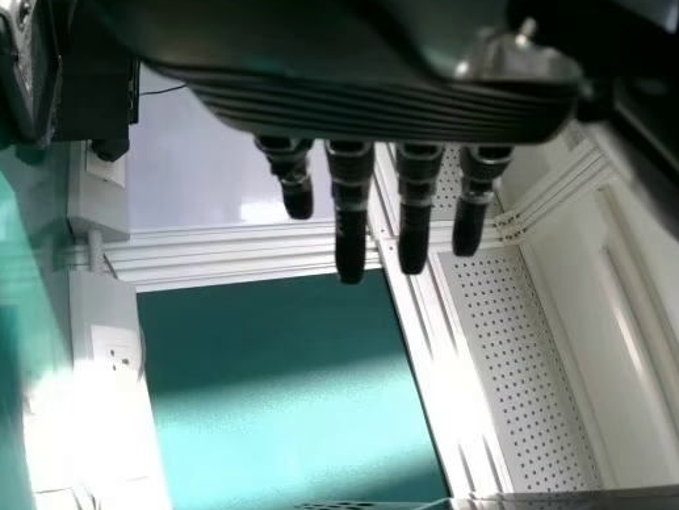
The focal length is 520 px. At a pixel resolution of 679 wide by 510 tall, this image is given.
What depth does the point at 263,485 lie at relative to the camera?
2.042ft

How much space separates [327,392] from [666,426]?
0.519m

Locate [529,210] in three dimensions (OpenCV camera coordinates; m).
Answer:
(0.352, -0.082, 0.909)

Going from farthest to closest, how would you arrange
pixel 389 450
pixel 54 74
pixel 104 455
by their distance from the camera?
1. pixel 389 450
2. pixel 104 455
3. pixel 54 74

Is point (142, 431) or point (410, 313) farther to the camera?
point (410, 313)

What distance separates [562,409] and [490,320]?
21.2 centimetres

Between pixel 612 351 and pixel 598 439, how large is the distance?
0.180 m

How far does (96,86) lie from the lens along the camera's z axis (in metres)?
0.400

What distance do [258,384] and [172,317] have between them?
14.7 cm

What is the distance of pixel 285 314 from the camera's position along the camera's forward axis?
29.20 inches

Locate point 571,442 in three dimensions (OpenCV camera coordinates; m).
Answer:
(0.404, 0.333, 0.808)

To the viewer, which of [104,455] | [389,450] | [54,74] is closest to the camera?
[54,74]

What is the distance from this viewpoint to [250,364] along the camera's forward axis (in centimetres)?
69.2

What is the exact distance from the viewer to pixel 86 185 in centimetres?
60.7

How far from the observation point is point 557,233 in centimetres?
85.2

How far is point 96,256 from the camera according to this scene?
62.4cm

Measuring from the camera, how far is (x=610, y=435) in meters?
0.784

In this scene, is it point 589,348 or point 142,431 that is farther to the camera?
point 589,348

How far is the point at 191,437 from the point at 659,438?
2.248 ft

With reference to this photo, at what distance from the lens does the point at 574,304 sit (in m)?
0.840

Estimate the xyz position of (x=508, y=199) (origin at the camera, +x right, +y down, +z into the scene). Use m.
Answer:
(0.330, -0.110, 0.967)

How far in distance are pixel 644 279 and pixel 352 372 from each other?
47.1cm

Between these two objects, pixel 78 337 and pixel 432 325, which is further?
pixel 432 325
